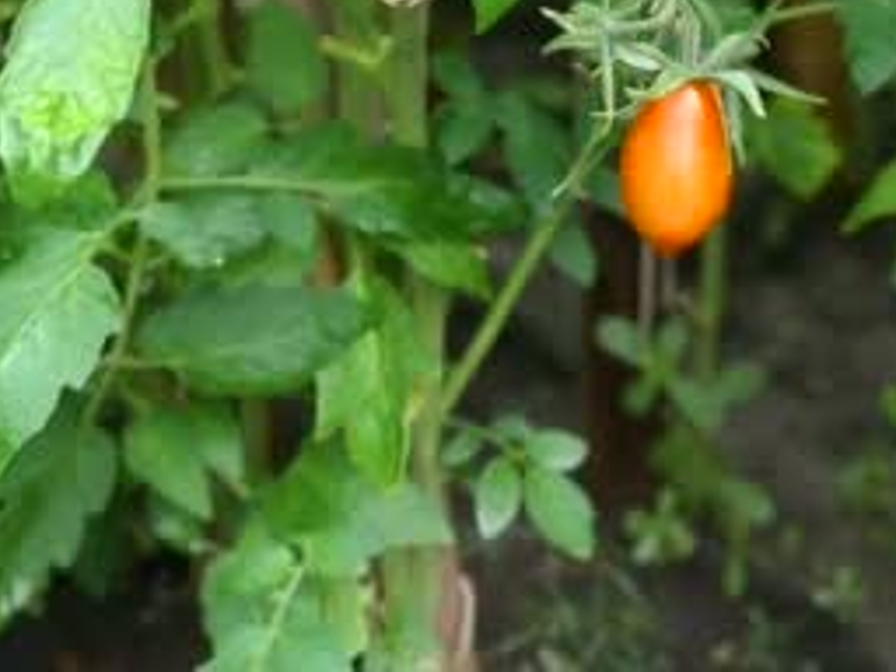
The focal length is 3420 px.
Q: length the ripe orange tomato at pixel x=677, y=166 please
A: It's 3.9 cm long.
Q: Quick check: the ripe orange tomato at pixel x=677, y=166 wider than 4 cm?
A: No.
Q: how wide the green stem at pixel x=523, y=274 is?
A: roughly 0.5 cm
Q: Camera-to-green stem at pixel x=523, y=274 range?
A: About 91.2 cm.
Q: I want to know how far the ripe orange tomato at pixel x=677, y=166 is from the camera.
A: I'd say 77.2 cm.
